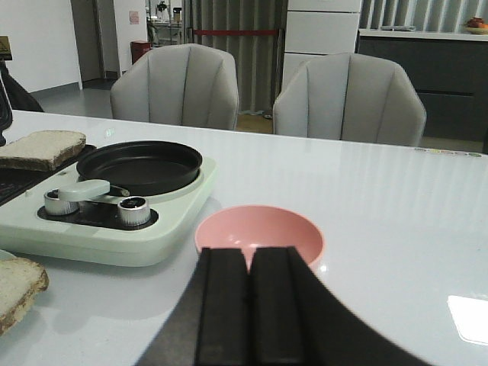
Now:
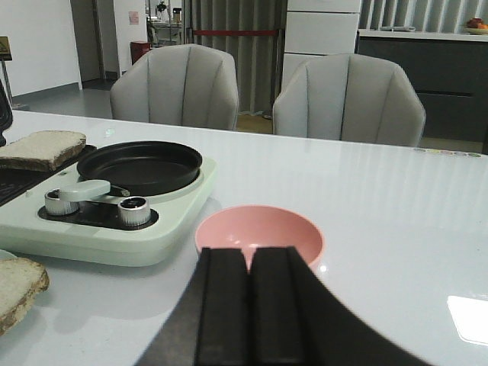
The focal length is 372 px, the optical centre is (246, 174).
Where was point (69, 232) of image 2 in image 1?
[68, 232]
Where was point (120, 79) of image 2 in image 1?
[121, 79]
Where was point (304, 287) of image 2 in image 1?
on the gripper
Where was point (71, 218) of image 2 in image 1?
[70, 218]
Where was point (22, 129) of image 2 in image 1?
[22, 129]
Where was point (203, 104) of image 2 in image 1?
[204, 103]
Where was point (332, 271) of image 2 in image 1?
[332, 271]
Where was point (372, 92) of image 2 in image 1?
[372, 92]
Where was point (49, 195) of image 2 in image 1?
[48, 195]
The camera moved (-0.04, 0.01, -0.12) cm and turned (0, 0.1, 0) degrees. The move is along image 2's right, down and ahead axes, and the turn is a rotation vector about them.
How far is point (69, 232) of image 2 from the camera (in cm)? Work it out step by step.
Same point in image 1: (68, 232)
Lens distortion: small
With the camera's turn undone = (68, 232) rotated by (0, -0.1, 0) degrees = (67, 232)
Parallax in x = 67 − 69 = -2 px, too small to triangulate
Estimated depth ≈ 37.9 cm
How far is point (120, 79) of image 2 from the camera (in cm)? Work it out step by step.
Same point in image 1: (121, 79)
Lens distortion: small
With the camera's turn undone = (121, 79) rotated by (0, -0.1, 0) degrees = (120, 79)
Parallax in x = 120 − 120 = 0 px, too small to triangulate
Estimated depth ≈ 134.6 cm
